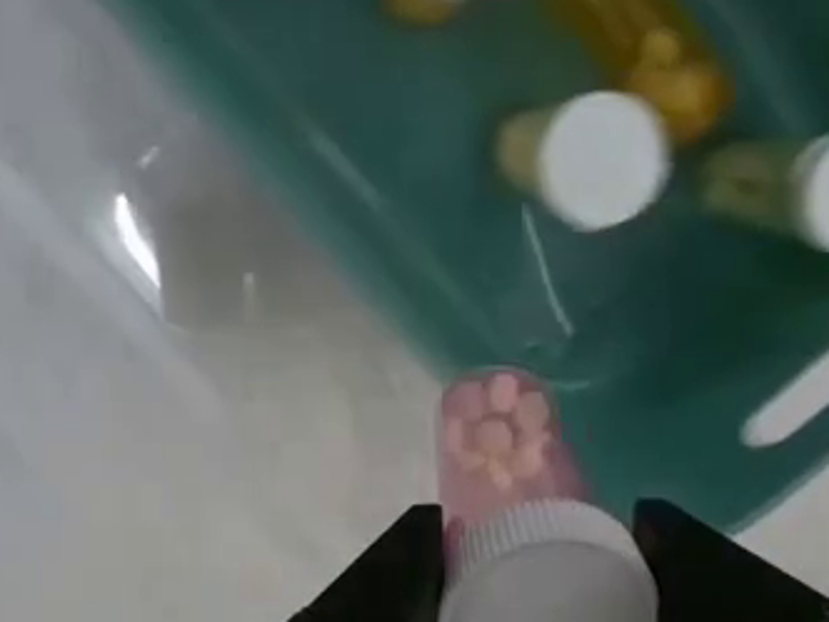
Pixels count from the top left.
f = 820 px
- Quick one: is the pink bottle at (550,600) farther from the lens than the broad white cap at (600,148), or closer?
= closer
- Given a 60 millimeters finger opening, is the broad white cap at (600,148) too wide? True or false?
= false
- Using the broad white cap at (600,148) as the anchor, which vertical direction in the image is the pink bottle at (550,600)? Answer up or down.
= down
